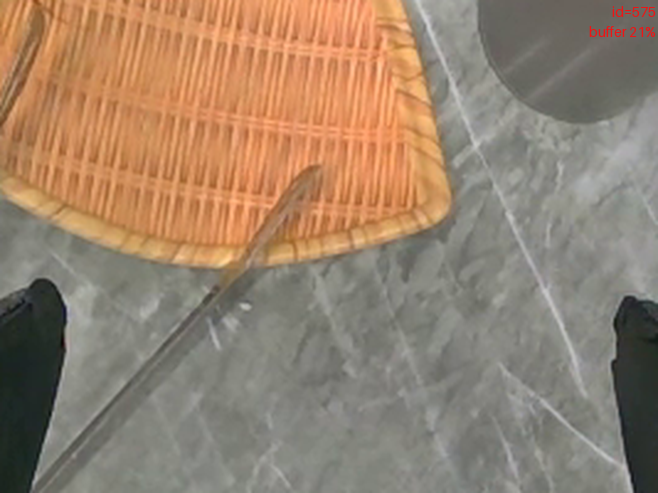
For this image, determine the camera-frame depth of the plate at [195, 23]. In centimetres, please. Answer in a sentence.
I'd estimate 45.4 cm.

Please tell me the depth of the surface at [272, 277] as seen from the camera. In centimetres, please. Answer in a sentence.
The depth is 45.2 cm.

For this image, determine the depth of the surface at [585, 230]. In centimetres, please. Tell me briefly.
Somewhere near 49.0 cm.

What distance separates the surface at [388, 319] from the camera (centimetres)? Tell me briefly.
About 46.1 cm from the camera.

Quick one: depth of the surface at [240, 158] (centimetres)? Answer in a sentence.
It's 44.8 cm away.

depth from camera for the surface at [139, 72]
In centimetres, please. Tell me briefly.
Approximately 44.5 cm.

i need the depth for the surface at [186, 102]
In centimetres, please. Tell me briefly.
44.9 cm or so.

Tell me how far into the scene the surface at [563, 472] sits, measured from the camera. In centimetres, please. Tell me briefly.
Looks like 46.9 cm.

